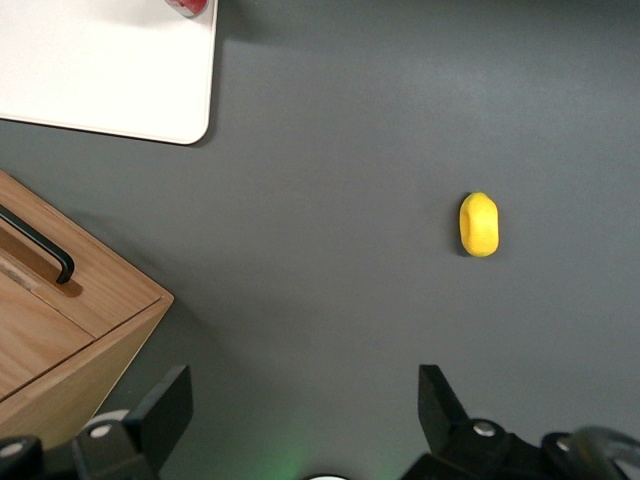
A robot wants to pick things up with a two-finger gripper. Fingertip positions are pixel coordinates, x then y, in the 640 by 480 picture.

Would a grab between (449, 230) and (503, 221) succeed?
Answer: Yes

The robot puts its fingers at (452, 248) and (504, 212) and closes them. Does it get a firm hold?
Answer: Yes

